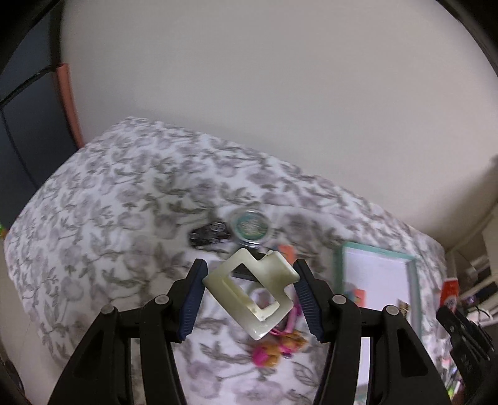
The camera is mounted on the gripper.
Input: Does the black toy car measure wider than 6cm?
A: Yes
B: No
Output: B
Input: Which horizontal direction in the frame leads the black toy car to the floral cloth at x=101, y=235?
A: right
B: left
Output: B
